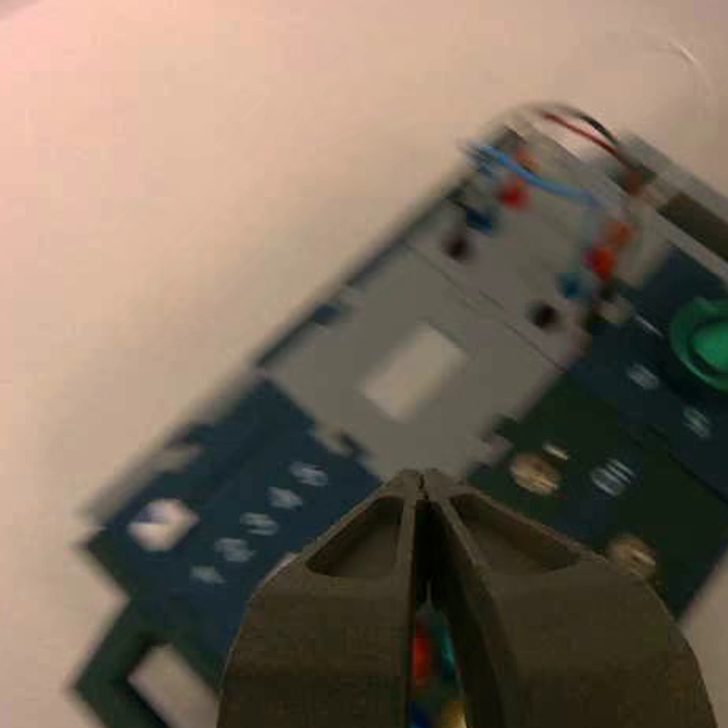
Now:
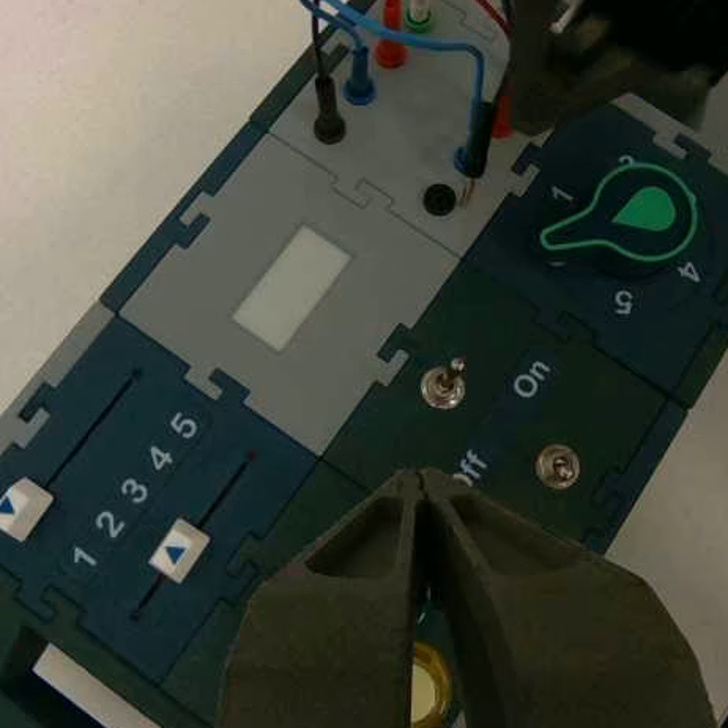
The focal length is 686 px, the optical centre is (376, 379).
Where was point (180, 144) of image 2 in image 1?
[316, 248]
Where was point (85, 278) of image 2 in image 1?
[225, 347]
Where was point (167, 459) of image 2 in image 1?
[298, 501]
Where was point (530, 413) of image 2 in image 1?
[611, 507]
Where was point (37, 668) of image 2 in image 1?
[133, 678]
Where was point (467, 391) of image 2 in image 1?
[560, 482]
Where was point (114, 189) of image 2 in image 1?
[256, 278]
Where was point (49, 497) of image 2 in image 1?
[196, 518]
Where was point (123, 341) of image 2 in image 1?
[268, 397]
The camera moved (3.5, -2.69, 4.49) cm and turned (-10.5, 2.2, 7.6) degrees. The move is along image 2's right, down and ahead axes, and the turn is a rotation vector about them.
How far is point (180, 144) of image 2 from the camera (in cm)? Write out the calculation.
Same point in image 1: (316, 248)
Lens distortion: small
Corrected for the turn = (316, 248) rotated by (10.5, -2.2, -7.6) degrees = (259, 122)
Parallax in x = 259 - 180 = 79 px
Pixels from centre = 259 - 376 = -117 px
Depth = (focal length × move right - pixels from centre × move ahead) / parallax = (686 × 3.5 - (-117) × 4.49) / 79 = (2401 - (-525.33)) / 79 = 2926.33 / 79 = 37.0 cm
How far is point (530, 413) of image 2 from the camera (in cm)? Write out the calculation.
Same point in image 1: (611, 507)
Lens distortion: small
Corrected for the turn = (611, 507) rotated by (10.5, -2.2, -7.6) degrees = (585, 350)
Parallax in y = 350 - 413 = -63 px
Pixels from centre = 350 - 379 = -29 px
Depth = (focal length × move down - pixels from centre × move ahead) / parallax = (686 × (-2.69) - (-29) × 4.49) / (-63) = (-1845.34 - (-130.21)) / (-63) = -1715.13 / (-63) = 27.2 cm
